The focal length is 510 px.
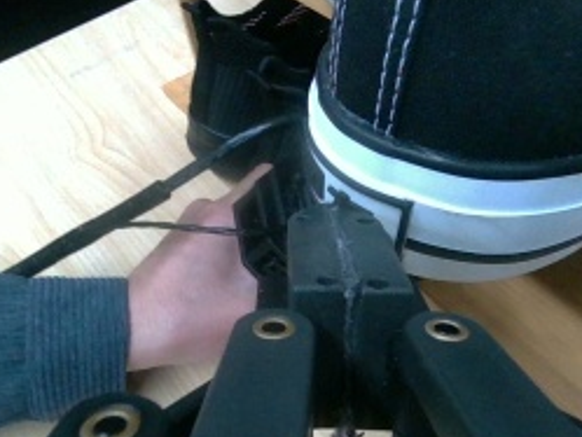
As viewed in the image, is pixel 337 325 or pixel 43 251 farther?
pixel 43 251

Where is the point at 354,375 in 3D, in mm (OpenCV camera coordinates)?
(11, 26, 85)

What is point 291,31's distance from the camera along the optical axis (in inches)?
14.78

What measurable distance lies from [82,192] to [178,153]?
0.278 ft

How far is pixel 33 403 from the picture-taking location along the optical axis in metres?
0.24

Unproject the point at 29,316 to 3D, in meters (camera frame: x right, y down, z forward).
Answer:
(-0.124, 0.046, 0.234)

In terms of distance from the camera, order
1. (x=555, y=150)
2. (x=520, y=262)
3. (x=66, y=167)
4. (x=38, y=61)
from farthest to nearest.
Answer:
(x=38, y=61) → (x=66, y=167) → (x=520, y=262) → (x=555, y=150)

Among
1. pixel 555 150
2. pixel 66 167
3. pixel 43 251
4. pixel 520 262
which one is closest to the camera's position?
pixel 555 150

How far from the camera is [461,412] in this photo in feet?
0.19

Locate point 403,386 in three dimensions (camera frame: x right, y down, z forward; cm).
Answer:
(1.7, 2.6, 7.8)

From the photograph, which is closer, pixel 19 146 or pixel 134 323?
pixel 134 323

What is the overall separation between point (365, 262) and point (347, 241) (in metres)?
0.01

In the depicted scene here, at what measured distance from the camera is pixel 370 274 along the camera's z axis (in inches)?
3.38

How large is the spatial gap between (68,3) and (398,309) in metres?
0.62

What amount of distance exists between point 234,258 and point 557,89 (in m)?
0.18

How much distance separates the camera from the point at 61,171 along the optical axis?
1.405 feet

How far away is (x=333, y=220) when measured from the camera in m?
0.12

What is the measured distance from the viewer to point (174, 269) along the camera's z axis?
0.848 feet

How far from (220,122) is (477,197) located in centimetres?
25.2

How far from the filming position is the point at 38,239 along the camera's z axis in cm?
38.6

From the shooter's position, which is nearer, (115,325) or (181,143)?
(115,325)

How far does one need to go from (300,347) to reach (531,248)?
9.4cm

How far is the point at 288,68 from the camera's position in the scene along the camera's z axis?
287 mm
